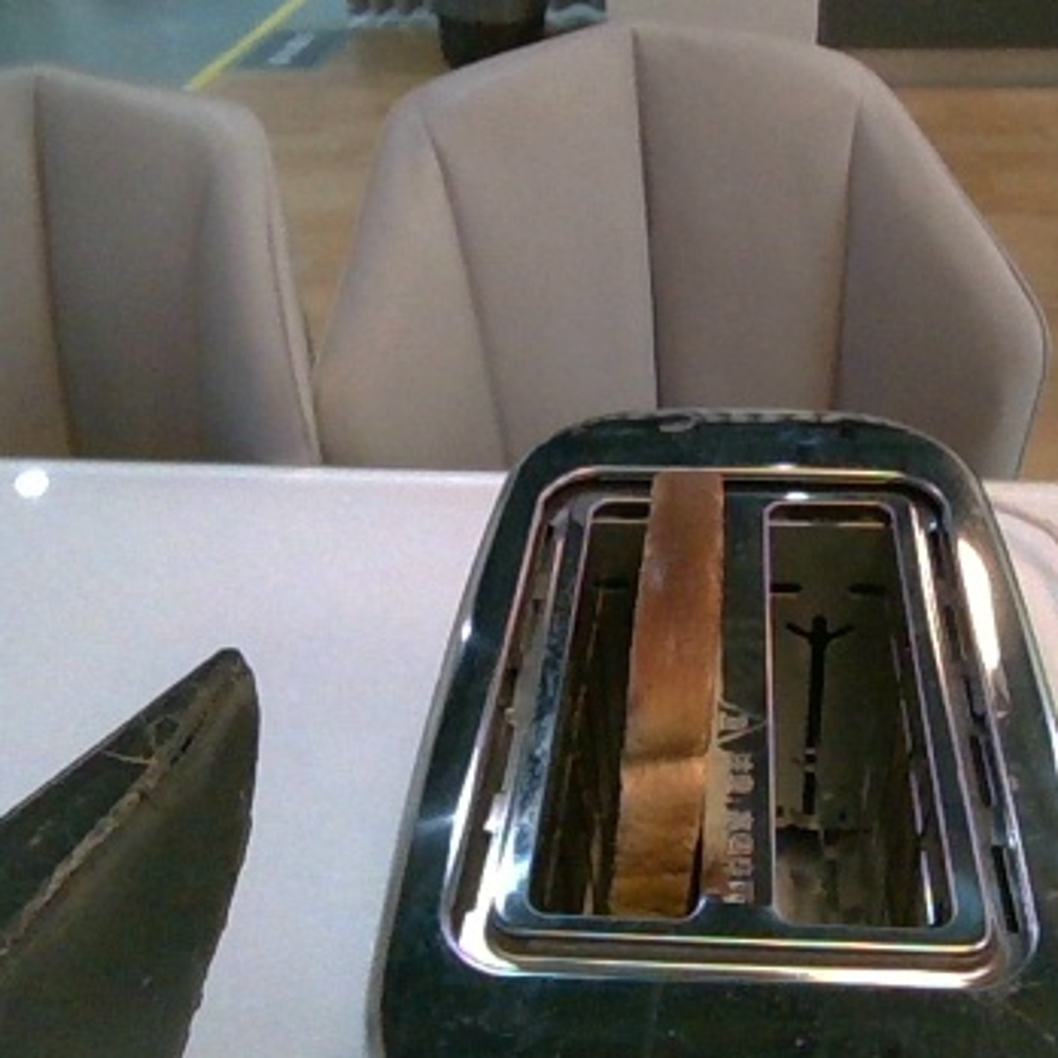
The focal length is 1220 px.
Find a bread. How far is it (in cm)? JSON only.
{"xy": [676, 612], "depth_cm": 27.6}
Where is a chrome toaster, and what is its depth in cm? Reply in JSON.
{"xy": [858, 950], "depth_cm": 24.3}
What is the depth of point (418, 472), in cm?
73.0
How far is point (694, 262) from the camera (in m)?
0.88
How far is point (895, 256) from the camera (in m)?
0.85
